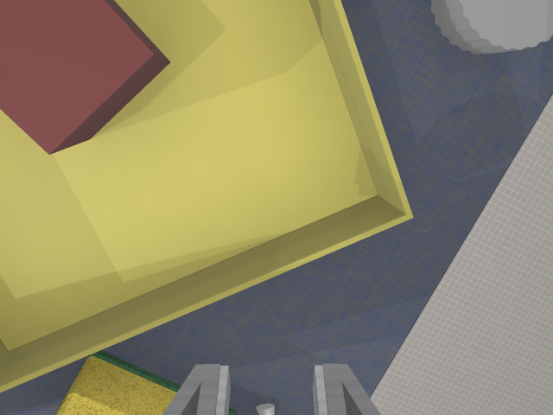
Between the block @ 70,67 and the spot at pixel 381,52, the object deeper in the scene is the spot at pixel 381,52.
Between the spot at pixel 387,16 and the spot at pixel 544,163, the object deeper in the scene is the spot at pixel 544,163.
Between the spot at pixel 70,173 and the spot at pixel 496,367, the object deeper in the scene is the spot at pixel 496,367.
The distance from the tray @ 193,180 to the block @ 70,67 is eight centimetres.
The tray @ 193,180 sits twenty-two centimetres from the camera.
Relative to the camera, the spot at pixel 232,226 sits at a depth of twenty-three centimetres.
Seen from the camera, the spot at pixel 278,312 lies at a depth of twenty-five centimetres.
